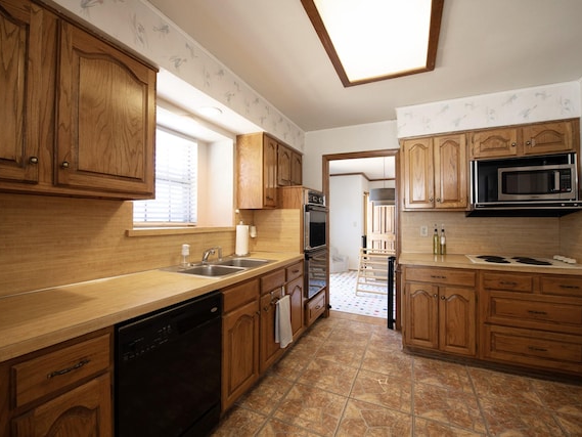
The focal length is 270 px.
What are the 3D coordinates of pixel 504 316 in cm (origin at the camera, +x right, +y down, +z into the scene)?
(177, 81, 226)

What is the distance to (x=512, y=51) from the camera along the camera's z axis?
6.40 feet

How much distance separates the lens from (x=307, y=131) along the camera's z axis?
3609 millimetres

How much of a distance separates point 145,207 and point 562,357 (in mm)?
3435

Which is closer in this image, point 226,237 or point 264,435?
point 264,435

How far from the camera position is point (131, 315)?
1066mm

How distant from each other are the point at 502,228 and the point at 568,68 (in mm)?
1439

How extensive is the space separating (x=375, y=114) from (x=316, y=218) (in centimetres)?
135

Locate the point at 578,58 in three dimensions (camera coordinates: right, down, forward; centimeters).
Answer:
(213, -119, 204)

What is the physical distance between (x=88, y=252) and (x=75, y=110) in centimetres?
78

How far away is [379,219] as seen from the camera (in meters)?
6.76

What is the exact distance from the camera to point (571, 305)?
6.90 ft

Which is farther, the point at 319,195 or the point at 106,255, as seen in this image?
the point at 319,195

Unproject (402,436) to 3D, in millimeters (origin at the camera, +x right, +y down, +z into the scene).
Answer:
(648, 1271, 1574)

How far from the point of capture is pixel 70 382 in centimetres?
88

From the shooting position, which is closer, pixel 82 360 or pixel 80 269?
pixel 82 360

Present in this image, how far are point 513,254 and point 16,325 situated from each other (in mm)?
3685

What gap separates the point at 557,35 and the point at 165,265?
10.2 feet

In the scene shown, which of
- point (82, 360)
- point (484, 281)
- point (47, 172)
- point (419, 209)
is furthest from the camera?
point (419, 209)

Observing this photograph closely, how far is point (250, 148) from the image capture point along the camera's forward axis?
107 inches

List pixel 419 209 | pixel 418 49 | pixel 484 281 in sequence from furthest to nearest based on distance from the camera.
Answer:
1. pixel 419 209
2. pixel 484 281
3. pixel 418 49

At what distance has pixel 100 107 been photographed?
1254 millimetres

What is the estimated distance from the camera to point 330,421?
1.69 meters
